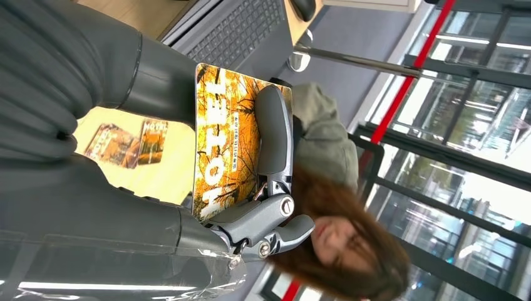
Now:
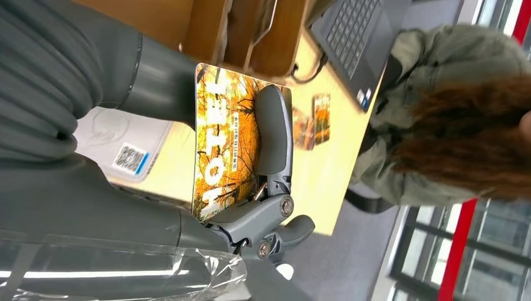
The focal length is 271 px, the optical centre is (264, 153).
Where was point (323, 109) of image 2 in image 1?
[156, 134]
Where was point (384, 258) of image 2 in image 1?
[260, 276]
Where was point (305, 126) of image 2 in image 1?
[127, 146]
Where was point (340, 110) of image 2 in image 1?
[180, 138]
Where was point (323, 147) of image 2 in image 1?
[151, 168]
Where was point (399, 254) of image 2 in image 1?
[274, 274]
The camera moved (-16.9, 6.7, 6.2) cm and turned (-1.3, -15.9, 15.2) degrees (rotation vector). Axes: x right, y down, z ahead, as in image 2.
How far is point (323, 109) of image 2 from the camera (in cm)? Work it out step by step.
Same point in image 1: (156, 134)
Lens distortion: small
Corrected for the turn = (156, 134) rotated by (1.3, 15.9, -15.2) degrees = (234, 147)
Parallax in x = 234 - 323 = -89 px
Pixels from centre = 234 - 264 = -30 px
Depth = (focal length * move right - pixels from centre * move ahead) / parallax = (271 * (-16.9) - (-30) * 6.2) / (-89) = (-4579.9 - (-186)) / (-89) = -4393.9 / (-89) = 49.4 cm
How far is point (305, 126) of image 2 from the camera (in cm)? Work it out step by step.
Same point in image 1: (127, 146)
Lens distortion: small
Corrected for the turn = (127, 146) rotated by (1.3, 15.9, -15.2) degrees = (213, 164)
Parallax in x = 213 - 305 = -92 px
Pixels from centre = 213 - 264 = -51 px
Depth = (focal length * move right - pixels from centre * move ahead) / parallax = (271 * (-16.9) - (-51) * 6.2) / (-92) = (-4579.9 - (-316.2)) / (-92) = -4263.7 / (-92) = 46.3 cm
